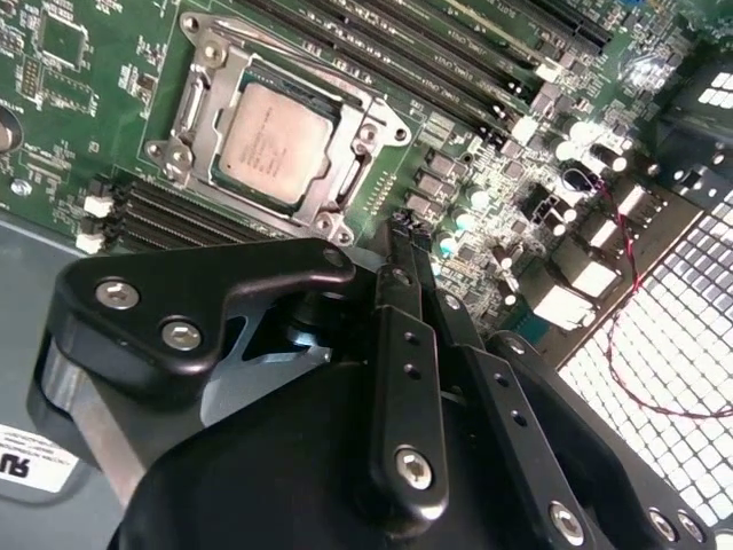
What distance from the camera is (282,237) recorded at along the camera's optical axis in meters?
0.22

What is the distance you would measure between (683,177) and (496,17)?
0.339ft

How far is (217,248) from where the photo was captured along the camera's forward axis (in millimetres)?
95

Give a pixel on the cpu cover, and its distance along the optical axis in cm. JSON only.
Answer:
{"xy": [369, 136], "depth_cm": 19.3}

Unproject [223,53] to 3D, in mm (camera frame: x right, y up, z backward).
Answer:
(-55, 86, -176)

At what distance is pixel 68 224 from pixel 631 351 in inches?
10.38

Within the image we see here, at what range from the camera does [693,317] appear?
0.550ft

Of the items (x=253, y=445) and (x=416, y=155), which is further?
(x=416, y=155)

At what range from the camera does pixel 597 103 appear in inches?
7.53

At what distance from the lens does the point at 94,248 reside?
207mm

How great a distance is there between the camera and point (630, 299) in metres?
0.20

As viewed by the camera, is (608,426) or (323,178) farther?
(323,178)

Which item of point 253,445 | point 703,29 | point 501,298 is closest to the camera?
point 253,445

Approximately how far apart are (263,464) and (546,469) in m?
0.04

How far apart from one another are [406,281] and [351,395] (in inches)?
1.90

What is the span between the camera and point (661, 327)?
177 mm

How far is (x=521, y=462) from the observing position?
0.234ft

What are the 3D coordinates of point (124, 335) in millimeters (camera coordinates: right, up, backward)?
(-36, -9, -67)

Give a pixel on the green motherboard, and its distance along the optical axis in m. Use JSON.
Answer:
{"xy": [104, 69], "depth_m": 0.185}
